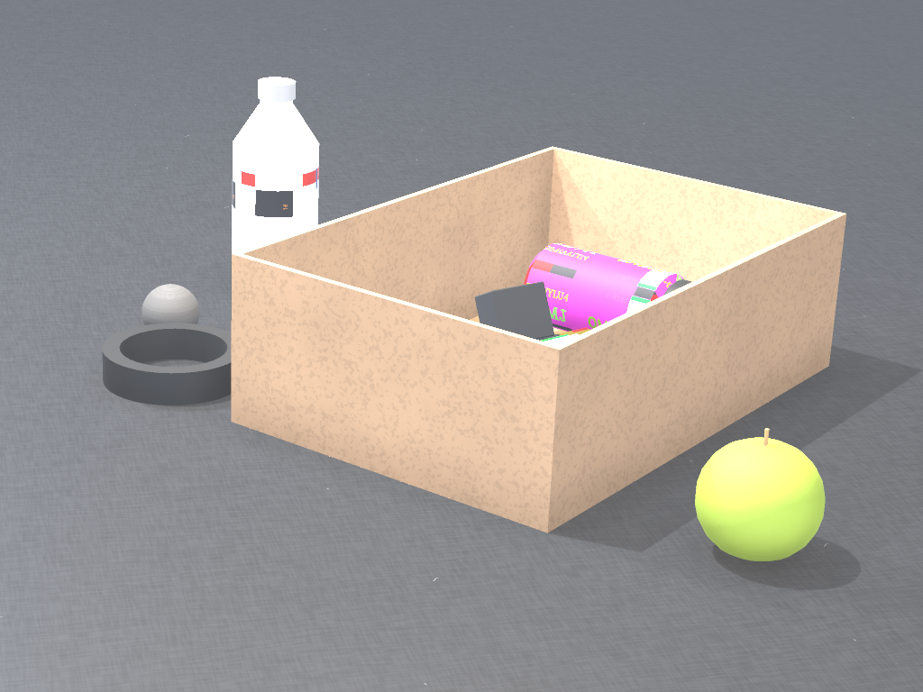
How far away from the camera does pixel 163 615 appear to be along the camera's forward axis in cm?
112.7

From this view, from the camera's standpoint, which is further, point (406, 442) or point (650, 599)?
point (406, 442)

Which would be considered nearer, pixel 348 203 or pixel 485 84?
pixel 348 203

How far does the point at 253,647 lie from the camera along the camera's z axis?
3.604ft

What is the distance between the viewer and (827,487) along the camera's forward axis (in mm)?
1328

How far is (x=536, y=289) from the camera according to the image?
1.433 m

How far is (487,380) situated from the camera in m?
1.243

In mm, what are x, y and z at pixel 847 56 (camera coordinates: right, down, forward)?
(486, -365, 2565)

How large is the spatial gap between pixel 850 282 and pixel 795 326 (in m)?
0.273

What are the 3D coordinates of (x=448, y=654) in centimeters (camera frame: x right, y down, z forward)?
(-0.7, 16.7, 110.0)

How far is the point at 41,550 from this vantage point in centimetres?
119.5

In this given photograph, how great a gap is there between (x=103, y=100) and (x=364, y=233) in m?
0.828

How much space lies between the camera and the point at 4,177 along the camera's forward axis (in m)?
1.907

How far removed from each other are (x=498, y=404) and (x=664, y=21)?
1571mm

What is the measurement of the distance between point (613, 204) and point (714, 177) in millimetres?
430

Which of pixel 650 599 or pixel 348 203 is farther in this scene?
pixel 348 203

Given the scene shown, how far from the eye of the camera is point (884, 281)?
5.677 feet
